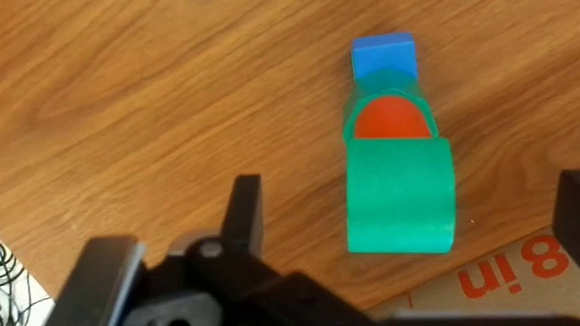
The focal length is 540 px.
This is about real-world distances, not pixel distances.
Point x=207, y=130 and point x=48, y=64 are 0.10 meters apart.
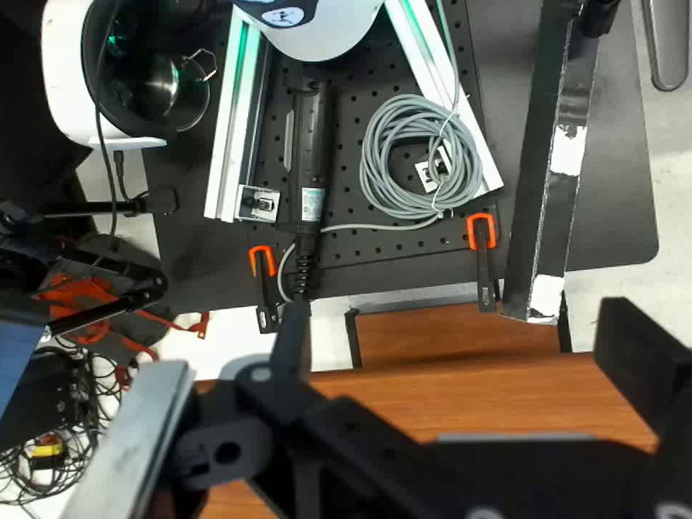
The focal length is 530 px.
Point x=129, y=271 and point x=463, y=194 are 0.41 meters apart.
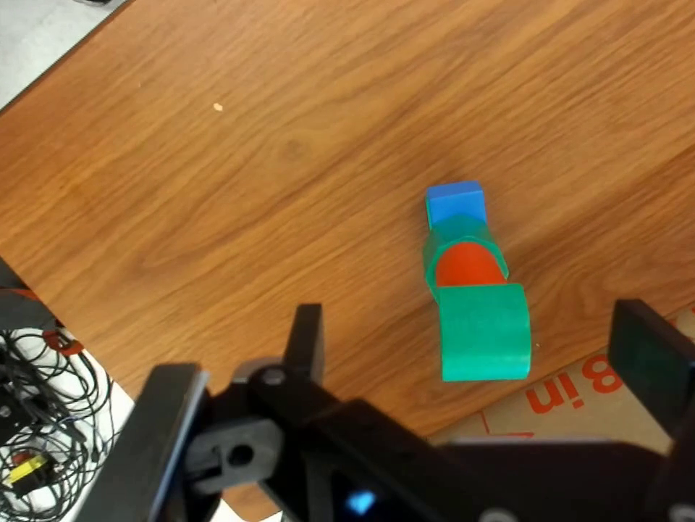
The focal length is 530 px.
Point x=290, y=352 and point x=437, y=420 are 0.28 meters apart.
